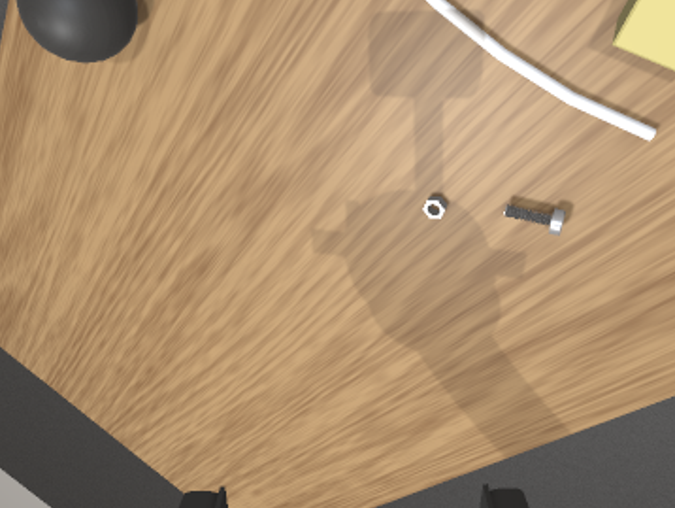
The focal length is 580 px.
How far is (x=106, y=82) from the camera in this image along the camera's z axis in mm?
436

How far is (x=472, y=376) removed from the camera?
1.482ft

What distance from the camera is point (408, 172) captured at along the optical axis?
0.367m

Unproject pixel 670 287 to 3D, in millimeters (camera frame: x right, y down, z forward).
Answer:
(199, 20, 333)

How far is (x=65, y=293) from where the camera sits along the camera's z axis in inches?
25.63

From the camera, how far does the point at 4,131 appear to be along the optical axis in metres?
0.526

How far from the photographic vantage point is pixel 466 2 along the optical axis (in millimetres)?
289

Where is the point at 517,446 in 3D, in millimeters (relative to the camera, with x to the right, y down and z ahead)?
(150, 157, 477)

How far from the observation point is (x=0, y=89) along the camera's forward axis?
0.495 m

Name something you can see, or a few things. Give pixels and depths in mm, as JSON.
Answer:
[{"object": "ball", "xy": [76, 4], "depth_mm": 331}, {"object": "bolt", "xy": [538, 218], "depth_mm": 333}, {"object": "nut", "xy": [434, 212], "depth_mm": 372}]

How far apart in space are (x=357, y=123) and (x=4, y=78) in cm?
31.4

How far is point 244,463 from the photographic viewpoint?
2.317 ft
